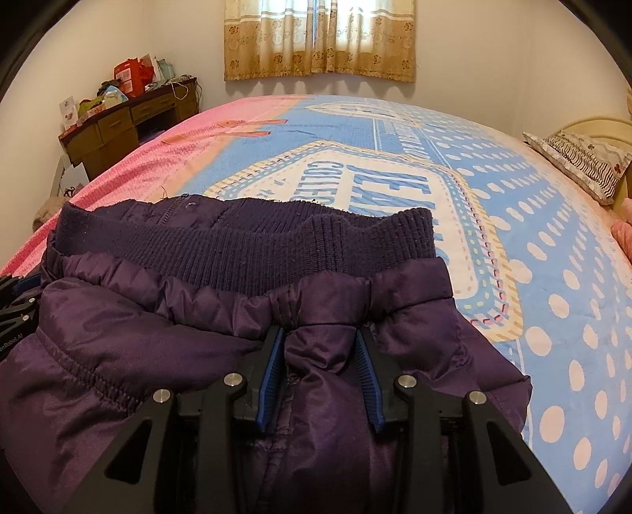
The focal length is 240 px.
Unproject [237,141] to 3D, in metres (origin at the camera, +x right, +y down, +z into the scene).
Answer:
(-0.148, -0.240, 0.382)

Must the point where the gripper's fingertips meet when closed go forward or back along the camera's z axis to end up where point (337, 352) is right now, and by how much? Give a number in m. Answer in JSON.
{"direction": "back", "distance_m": 0.031}

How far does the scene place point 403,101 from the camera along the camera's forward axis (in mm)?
1421

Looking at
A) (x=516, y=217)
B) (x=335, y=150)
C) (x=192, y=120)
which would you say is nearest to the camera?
(x=516, y=217)

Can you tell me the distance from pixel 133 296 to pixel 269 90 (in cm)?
208.0

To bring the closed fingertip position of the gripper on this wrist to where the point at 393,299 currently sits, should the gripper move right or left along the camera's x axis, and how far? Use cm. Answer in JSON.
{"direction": "right", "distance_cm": 3.4}

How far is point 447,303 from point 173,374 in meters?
0.13

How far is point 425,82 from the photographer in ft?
4.10

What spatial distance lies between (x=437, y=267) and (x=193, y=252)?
0.13 m

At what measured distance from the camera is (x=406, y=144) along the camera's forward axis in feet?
1.27

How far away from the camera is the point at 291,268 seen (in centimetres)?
12.5

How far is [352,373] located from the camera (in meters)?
0.10

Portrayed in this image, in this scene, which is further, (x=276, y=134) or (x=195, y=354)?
(x=276, y=134)

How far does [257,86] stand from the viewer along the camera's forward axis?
151.4 centimetres

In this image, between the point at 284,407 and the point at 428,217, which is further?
the point at 428,217

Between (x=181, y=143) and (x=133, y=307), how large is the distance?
451 mm

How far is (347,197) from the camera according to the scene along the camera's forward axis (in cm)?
24.1

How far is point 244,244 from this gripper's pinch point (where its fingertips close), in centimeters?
6.7

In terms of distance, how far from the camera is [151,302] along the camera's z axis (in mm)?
116

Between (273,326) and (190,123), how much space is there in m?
0.78

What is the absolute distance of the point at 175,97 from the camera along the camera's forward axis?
1.31m

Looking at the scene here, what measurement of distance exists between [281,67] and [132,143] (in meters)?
1.21

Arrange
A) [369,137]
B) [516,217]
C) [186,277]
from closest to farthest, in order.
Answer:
1. [186,277]
2. [516,217]
3. [369,137]

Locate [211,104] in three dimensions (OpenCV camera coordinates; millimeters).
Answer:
(-963, -1511, 1647)

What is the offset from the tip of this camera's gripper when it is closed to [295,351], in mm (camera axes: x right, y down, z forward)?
(-11, -3, -29)

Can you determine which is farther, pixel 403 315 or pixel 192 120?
pixel 192 120

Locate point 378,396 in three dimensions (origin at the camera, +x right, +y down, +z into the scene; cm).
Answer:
(1.9, 3.9, 6.8)
